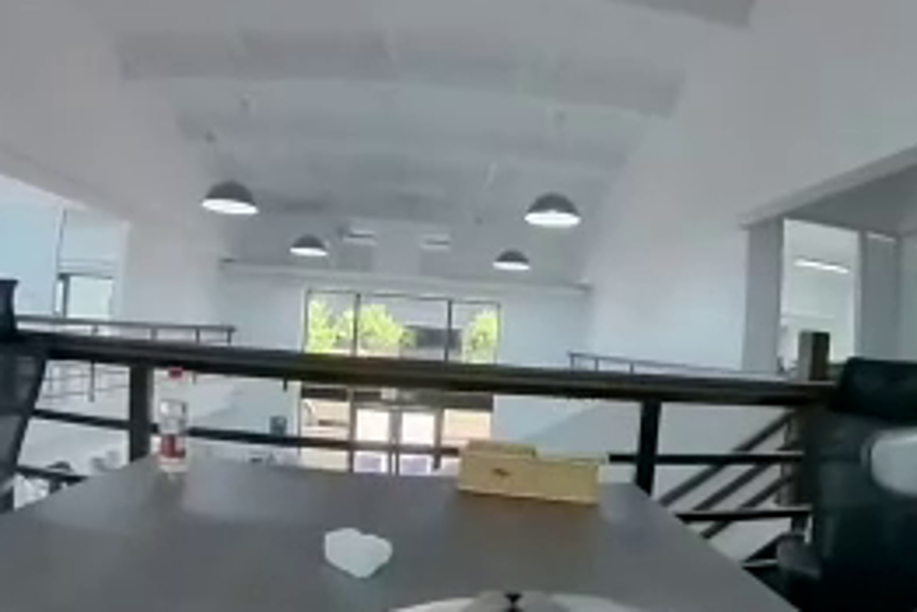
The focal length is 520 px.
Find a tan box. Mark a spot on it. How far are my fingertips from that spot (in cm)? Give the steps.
Where the fingertips would meet: pixel (538, 578), depth ≈ 11.0 cm
Tan box: pixel (526, 466), depth ≈ 112.7 cm
Ahead = object depth - fingertip depth = 112.7 - 11.0 = 101.7 cm
Right of the fingertips ≈ 4.5 cm
Down from the fingertips ≈ 23.2 cm
Distance = √(ahead² + right² + down²) = √(101.7² + 4.5² + 23.2²) = 104.4 cm
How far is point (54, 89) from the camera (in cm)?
347.7
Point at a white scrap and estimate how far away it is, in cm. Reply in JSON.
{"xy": [355, 554], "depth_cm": 68.8}
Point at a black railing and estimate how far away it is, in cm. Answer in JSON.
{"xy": [435, 375], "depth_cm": 136.7}
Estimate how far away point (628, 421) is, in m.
2.93
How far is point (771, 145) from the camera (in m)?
3.40
